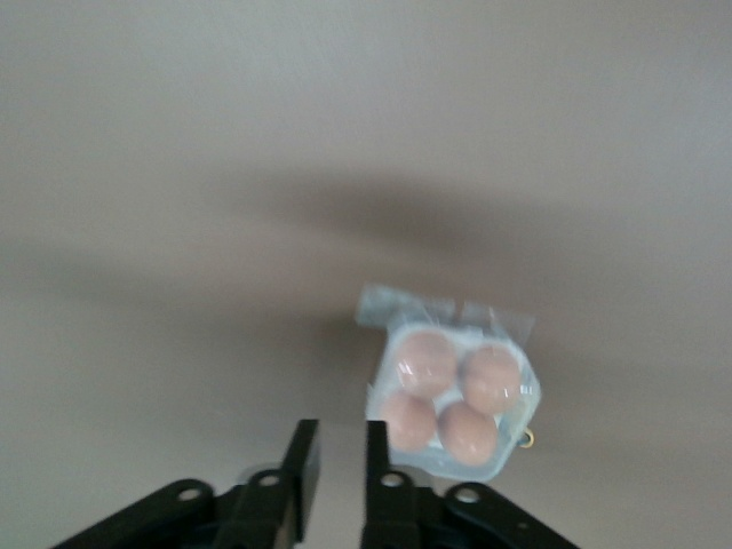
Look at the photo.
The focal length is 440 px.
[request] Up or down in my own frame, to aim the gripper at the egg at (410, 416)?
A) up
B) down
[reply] B) down
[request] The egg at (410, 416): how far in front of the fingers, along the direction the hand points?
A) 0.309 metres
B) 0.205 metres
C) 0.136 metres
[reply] C) 0.136 metres
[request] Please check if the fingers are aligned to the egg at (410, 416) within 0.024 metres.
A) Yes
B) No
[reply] B) No
